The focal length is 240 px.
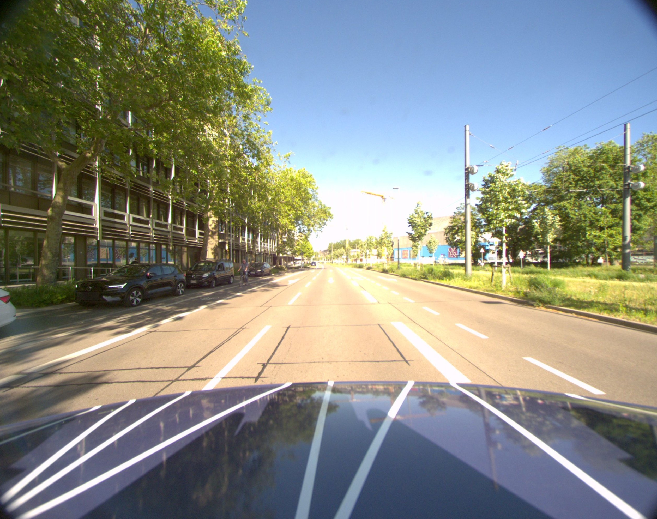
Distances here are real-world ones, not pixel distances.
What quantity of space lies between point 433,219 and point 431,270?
415cm

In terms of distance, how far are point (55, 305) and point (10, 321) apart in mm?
3994

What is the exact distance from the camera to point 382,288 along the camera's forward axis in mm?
13539

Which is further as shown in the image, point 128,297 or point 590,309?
point 128,297

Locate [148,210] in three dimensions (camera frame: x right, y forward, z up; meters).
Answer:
(-17.08, 22.83, 4.61)

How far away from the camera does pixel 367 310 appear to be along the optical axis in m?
7.91

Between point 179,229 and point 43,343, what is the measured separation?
968 inches

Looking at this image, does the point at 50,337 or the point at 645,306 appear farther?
the point at 645,306

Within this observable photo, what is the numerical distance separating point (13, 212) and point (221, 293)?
10.8m

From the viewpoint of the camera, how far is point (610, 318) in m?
5.46

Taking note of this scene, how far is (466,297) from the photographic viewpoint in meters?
9.74

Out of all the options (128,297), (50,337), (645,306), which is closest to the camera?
(50,337)

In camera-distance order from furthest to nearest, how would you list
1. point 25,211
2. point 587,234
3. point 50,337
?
point 587,234 > point 25,211 > point 50,337

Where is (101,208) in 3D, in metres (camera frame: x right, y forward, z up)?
(-15.86, 16.87, 3.54)

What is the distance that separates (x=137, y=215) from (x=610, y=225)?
5366 cm

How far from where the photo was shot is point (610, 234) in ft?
88.6

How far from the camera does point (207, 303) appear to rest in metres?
10.1

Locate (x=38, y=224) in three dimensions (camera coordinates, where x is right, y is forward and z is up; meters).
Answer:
(-16.09, 13.40, 1.94)

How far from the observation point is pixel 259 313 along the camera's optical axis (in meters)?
7.86

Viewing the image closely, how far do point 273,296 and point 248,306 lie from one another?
2.21 meters

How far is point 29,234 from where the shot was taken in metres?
14.3

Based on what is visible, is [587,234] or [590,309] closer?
[590,309]

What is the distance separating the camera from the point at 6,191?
42.2 feet
